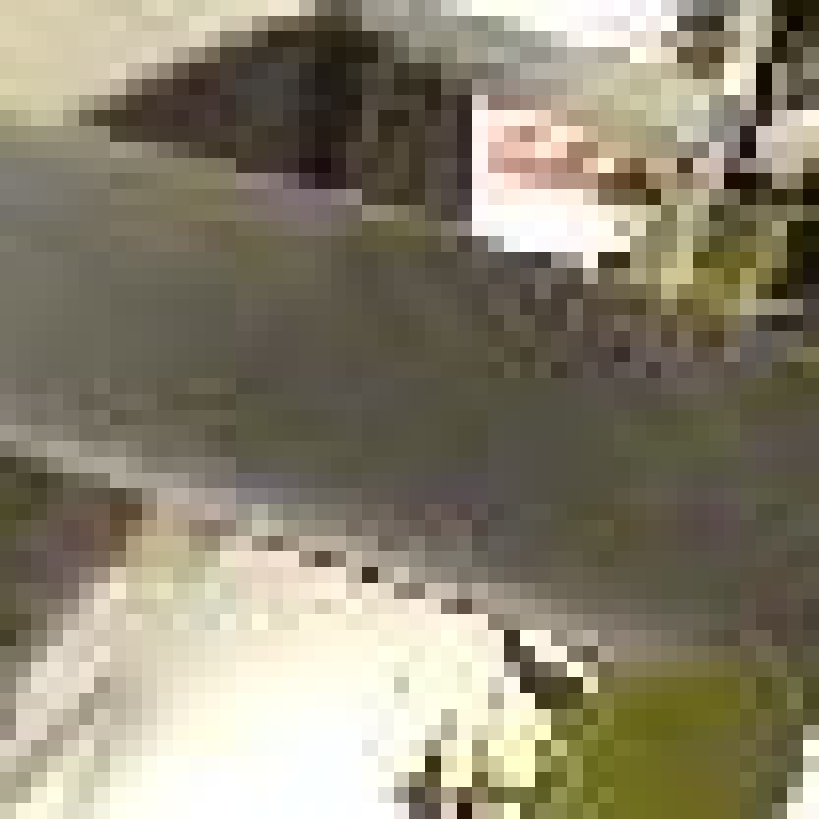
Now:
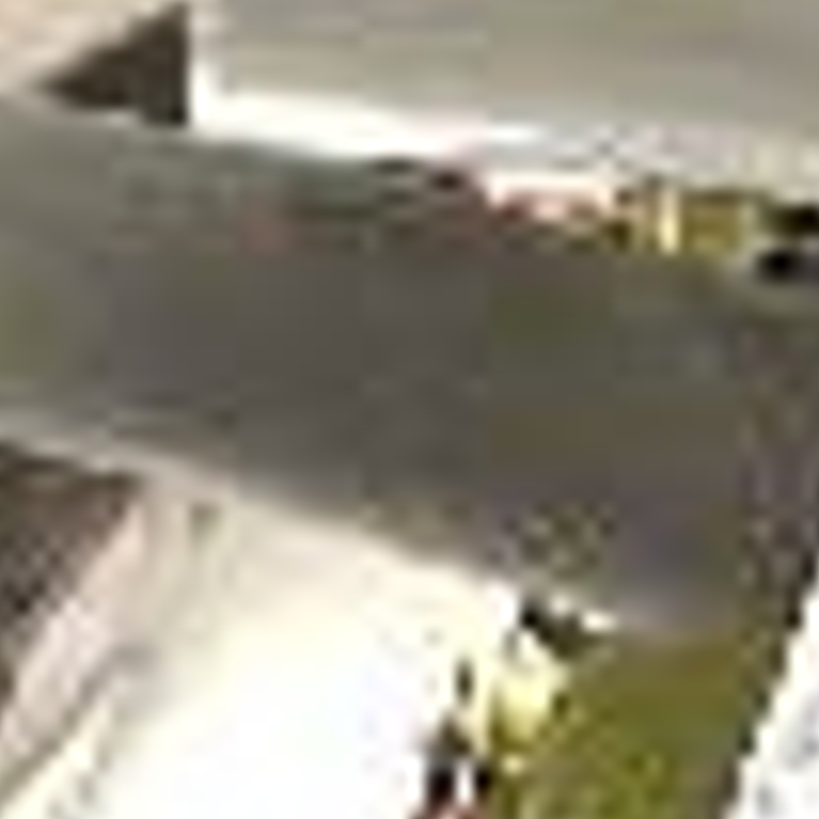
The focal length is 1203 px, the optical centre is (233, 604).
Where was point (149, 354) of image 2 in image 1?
[181, 380]
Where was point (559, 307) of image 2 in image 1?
[575, 346]
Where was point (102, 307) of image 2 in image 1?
[139, 332]
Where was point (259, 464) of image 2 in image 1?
[281, 490]
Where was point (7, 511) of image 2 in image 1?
[18, 536]
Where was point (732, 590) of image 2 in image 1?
[738, 620]
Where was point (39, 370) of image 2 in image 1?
[73, 390]
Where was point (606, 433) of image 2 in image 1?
[624, 469]
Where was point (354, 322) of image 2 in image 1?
[387, 356]
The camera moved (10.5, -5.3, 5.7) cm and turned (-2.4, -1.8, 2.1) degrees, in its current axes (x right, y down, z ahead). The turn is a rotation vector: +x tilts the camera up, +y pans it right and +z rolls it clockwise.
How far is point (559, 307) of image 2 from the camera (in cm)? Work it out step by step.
Match in image 1: (575, 346)
Lens distortion: too large to triangulate
Depth ≈ 173.6 cm
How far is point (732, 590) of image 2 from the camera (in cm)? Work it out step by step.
Match in image 1: (738, 620)
Lens distortion: too large to triangulate
Depth ≈ 172.2 cm
